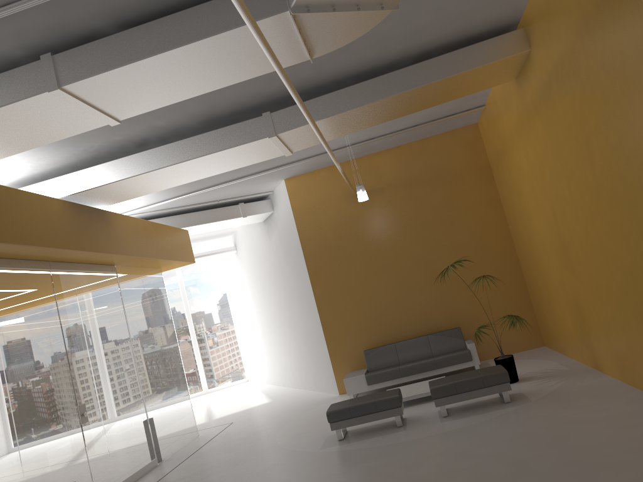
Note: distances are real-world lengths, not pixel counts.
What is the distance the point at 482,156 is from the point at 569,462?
7282mm

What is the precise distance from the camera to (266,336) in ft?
50.0

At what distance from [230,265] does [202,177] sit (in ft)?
31.6

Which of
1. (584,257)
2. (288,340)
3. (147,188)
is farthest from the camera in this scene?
(288,340)

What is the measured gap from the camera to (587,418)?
222 inches

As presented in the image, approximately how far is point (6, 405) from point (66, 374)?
1152 millimetres

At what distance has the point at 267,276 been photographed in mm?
14001

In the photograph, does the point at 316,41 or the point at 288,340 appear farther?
the point at 288,340

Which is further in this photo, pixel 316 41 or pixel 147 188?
pixel 147 188

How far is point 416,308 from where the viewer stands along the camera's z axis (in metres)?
10.9

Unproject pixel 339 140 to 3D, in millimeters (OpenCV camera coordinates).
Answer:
(314, -1768, 9766)

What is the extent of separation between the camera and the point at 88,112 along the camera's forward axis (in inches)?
207

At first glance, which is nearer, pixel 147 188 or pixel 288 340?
pixel 147 188

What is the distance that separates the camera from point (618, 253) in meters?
5.71

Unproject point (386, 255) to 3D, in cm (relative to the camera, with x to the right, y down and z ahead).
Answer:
(129, 28, 1109)

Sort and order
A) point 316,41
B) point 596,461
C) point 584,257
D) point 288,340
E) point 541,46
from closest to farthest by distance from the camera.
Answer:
point 596,461, point 316,41, point 541,46, point 584,257, point 288,340

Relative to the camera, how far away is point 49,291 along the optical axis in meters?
7.37

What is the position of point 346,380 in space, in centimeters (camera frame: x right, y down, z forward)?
(46, 249, 999)

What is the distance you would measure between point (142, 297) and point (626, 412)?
7572mm

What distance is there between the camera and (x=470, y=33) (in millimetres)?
6744

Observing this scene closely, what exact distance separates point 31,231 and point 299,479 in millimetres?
4198

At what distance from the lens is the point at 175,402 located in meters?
9.98

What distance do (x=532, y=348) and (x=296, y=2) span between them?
8.41 metres
